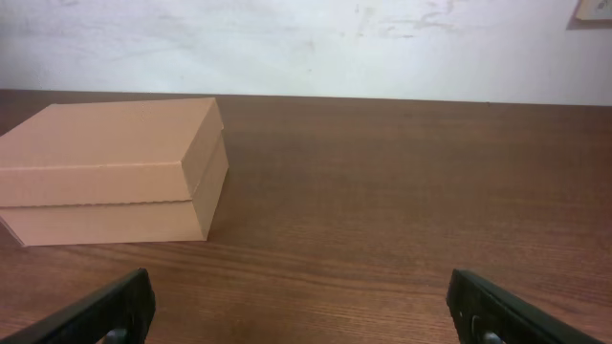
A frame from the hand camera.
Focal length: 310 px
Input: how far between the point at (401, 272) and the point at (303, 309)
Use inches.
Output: 3.8 inches.
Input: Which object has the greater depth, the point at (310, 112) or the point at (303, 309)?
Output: The point at (310, 112).
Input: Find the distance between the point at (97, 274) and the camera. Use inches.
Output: 11.5 inches.
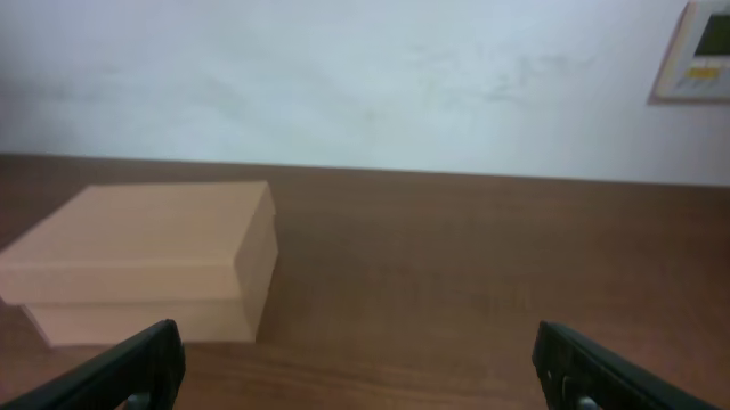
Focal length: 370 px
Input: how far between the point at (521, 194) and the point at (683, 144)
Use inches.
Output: 10.2 inches.
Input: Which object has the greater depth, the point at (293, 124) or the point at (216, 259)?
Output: The point at (293, 124).
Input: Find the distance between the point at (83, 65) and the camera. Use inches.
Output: 25.3 inches.
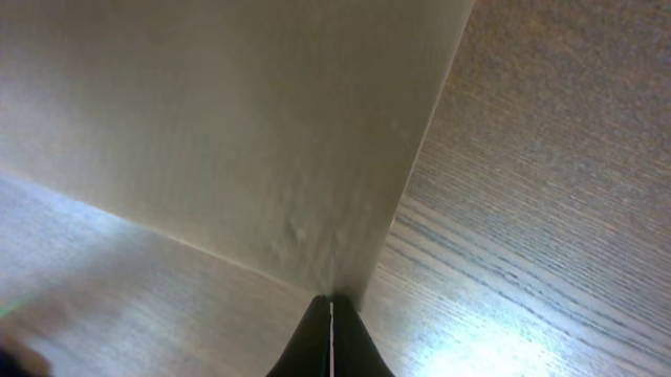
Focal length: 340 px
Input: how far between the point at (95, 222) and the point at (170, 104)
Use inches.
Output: 5.1 inches.
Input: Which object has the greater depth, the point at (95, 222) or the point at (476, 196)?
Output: The point at (95, 222).
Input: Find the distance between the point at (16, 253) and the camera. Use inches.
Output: 12.3 inches.
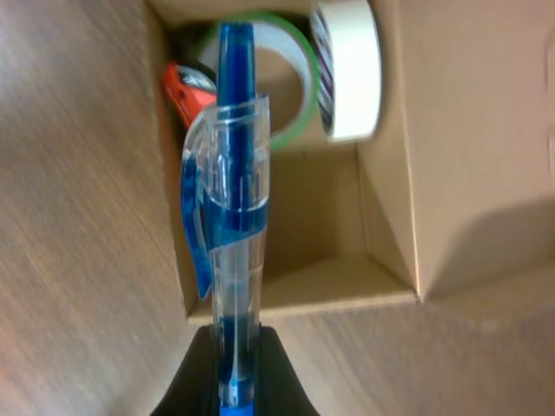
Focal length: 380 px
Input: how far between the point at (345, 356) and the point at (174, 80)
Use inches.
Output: 10.2 inches.
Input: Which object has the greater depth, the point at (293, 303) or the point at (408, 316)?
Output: The point at (408, 316).
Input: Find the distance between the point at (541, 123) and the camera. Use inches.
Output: 10.2 inches.
